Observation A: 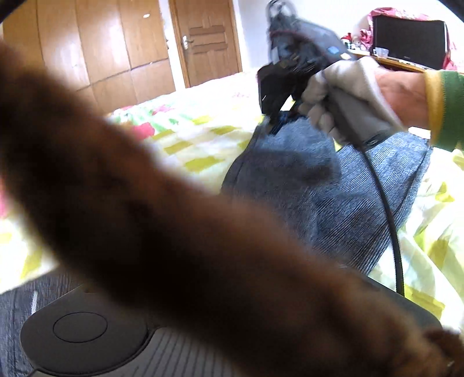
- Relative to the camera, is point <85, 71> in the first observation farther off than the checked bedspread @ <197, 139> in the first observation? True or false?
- True.
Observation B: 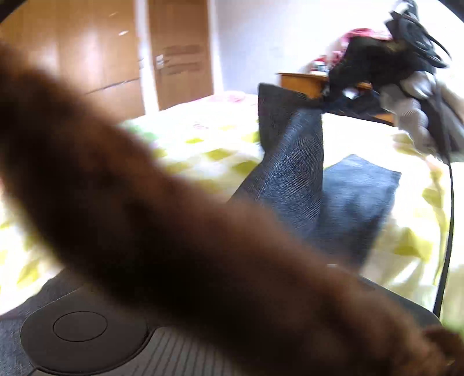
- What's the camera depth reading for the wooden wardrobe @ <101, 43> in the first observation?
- 1.37 m.
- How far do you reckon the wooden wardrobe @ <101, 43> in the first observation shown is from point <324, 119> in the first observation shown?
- 2.26 m.
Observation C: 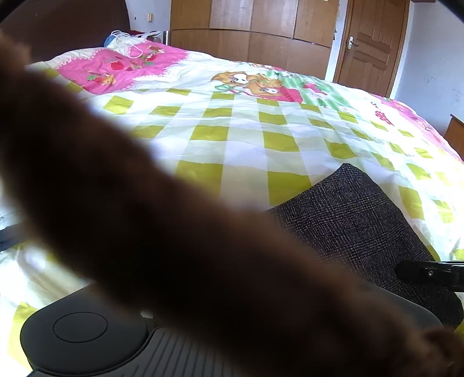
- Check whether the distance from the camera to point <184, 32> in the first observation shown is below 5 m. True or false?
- True.
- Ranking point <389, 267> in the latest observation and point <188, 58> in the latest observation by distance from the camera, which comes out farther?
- Point <188, 58> in the latest observation.
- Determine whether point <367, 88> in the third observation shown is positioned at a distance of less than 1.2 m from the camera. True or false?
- False.
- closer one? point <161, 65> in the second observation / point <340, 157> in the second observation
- Point <340, 157> in the second observation.
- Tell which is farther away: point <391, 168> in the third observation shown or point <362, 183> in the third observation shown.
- Point <391, 168> in the third observation shown.
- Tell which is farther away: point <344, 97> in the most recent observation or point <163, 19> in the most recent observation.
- Point <163, 19> in the most recent observation.
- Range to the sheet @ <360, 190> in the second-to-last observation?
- 0.32 m.
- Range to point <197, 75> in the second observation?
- 2.66 m.
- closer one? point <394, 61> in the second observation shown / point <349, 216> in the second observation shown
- Point <394, 61> in the second observation shown.
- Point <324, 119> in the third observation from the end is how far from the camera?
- 0.22 m.
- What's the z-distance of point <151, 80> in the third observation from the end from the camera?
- 1.86 m.
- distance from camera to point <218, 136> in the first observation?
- 0.43 m.
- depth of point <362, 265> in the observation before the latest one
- 0.21 m.
